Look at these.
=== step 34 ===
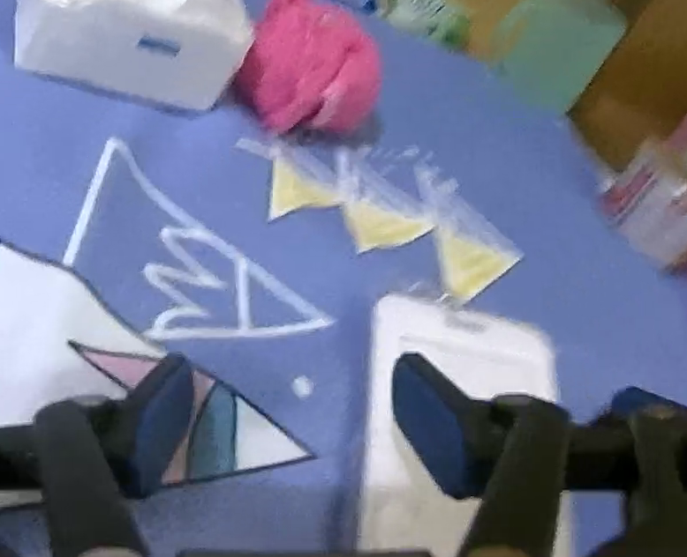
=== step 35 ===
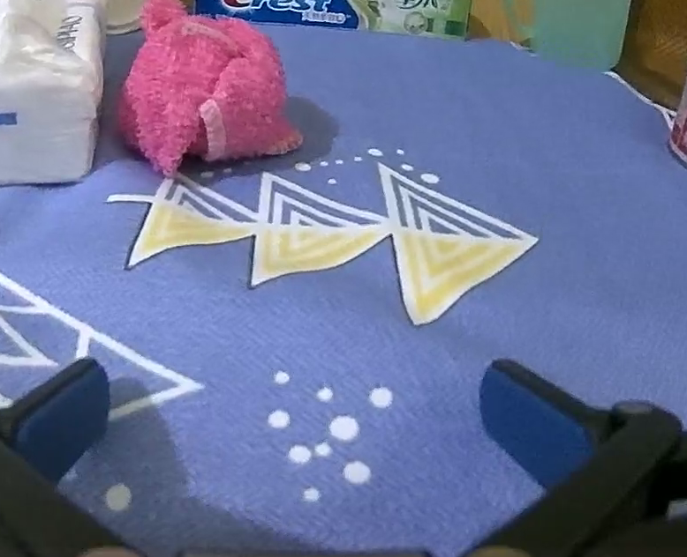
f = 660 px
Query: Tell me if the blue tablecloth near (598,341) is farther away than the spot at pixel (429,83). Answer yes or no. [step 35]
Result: no
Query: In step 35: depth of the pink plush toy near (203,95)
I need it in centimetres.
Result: 21.2
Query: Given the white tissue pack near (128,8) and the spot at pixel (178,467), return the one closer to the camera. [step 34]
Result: spot at pixel (178,467)
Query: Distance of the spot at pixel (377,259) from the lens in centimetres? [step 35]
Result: 20.4
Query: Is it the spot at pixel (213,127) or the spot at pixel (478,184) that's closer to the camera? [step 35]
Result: spot at pixel (213,127)
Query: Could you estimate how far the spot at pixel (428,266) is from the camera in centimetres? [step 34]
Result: 26.6
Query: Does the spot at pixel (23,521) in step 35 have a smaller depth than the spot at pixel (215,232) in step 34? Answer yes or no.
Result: yes
